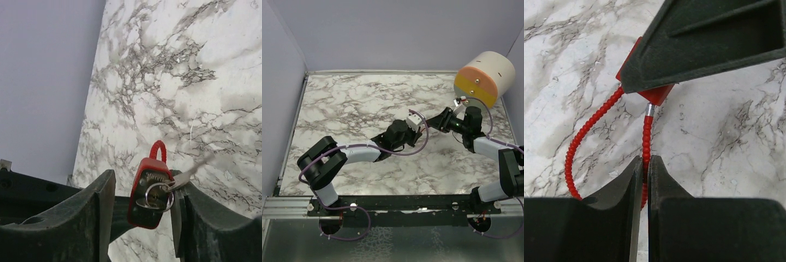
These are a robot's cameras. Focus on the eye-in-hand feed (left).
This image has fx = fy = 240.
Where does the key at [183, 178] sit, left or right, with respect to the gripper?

right

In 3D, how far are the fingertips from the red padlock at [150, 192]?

approximately 1.7 cm

